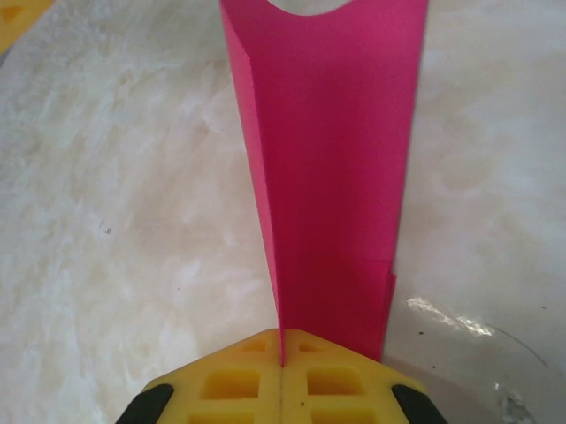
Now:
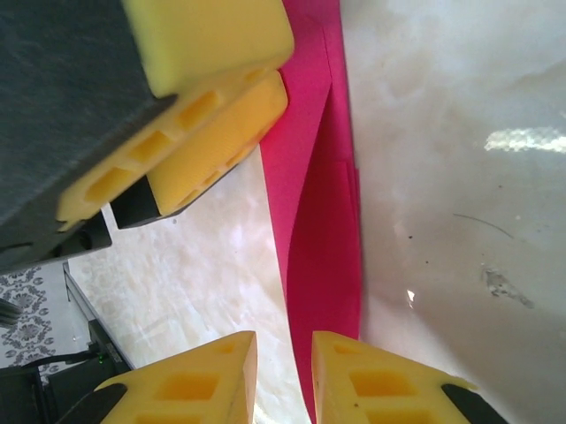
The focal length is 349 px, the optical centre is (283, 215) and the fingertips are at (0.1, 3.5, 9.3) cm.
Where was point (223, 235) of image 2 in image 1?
[170, 264]
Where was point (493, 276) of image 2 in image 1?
[514, 406]
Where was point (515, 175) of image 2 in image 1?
[562, 301]
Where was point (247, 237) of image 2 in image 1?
[202, 276]
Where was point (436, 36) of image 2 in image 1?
[506, 151]
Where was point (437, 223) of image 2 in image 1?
[459, 327]
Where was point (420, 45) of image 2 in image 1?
[487, 153]
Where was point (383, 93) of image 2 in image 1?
[435, 181]
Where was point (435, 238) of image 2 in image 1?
[452, 343]
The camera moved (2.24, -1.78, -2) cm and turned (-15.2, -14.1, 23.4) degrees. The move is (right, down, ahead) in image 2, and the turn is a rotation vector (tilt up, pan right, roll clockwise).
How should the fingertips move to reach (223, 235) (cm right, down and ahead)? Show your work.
Same point in image 1: (170, 264)
Lens distortion: small
Without the rotation = (170, 264) rotated by (15.2, 14.1, -23.4) degrees = (267, 195)
Disparity in x = 267 − 223 = 44 px
Pixels from centre = 267 − 283 = -16 px
Depth = (focal length × move right − pixels from centre × move ahead) / disparity = (349 × 2.24 − (-16) × (-2)) / 44 = (781.76 − 32) / 44 = 749.76 / 44 = 17.0 cm
Right of the camera = (x − centre x) × depth / focal length = (223 − 283) × 17.0 / 349 = -2.9 cm
Down from the camera = (y − centre y) × depth / focal length = (235 − 215) × 17.0 / 349 = 1.0 cm
From the fingertips = (right, down, depth) − fingertips = (-2.9, 1.0, 17.0) − (0.1, 3.5, 9.3) = (-3.0, -2.5, 7.7) cm
Would the fingertips close on that exact spot? no
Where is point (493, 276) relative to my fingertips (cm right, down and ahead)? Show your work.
Same point in image 1: (514, 406)
Lens distortion: small
Without the rotation = (514, 406) rotated by (15.2, 14.1, -23.4) degrees = (690, 193)
Disparity in x = 690 − 493 = 197 px
Pixels from centre = 690 − 283 = 407 px
Depth = (focal length × move right − pixels from centre × move ahead) / disparity = (349 × 2.24 − 407 × (-2)) / 197 = (781.76 − (-814)) / 197 = 1595.76 / 197 = 8.1 cm
Right of the camera = (x − centre x) × depth / focal length = (493 − 283) × 8.1 / 349 = 4.9 cm
Down from the camera = (y − centre y) × depth / focal length = (276 − 215) × 8.1 / 349 = 1.4 cm
From the fingertips = (right, down, depth) − fingertips = (4.9, 1.4, 8.1) − (0.1, 3.5, 9.3) = (4.8, -2.1, -1.2) cm
Would the fingertips close on that exact spot? no
